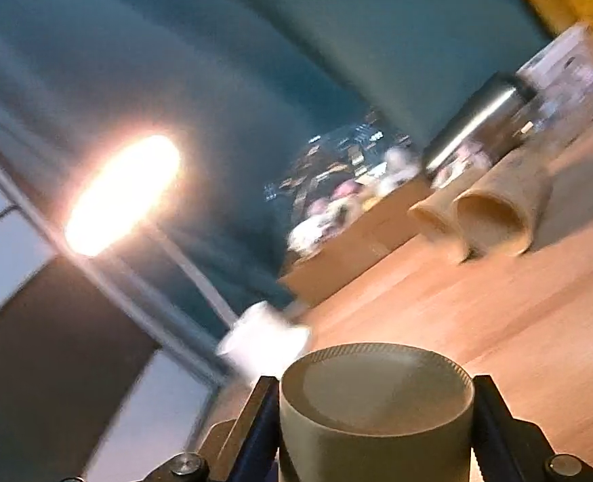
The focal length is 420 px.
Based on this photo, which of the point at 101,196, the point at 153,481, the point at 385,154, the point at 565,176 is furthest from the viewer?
the point at 385,154

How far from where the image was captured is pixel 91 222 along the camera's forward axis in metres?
0.420

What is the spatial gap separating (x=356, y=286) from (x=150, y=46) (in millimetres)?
480

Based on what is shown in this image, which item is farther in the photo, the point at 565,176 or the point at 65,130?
the point at 65,130

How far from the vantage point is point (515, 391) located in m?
0.220

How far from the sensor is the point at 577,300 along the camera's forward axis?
0.746 ft

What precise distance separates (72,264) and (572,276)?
0.698 m

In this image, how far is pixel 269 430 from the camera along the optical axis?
0.098m

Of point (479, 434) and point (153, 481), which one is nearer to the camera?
point (153, 481)

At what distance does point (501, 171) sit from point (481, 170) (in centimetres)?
7.4

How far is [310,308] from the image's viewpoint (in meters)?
0.632

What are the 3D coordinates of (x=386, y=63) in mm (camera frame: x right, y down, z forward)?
(108, -233, 500)

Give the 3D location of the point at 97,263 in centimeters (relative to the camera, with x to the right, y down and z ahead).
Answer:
(-35.6, 3.2, 68.1)

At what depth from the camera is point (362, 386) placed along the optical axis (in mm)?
107

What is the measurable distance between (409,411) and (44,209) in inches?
28.85

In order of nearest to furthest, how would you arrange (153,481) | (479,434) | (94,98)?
(153,481)
(479,434)
(94,98)

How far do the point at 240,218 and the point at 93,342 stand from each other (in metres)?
0.313

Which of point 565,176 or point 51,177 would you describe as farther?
point 51,177

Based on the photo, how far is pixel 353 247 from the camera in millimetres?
559

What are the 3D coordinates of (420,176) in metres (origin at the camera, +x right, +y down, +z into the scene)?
(0.150, -0.081, 0.495)

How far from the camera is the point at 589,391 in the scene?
6.80 inches

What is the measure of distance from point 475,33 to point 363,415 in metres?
0.518

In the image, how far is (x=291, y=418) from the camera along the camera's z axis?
0.308 feet
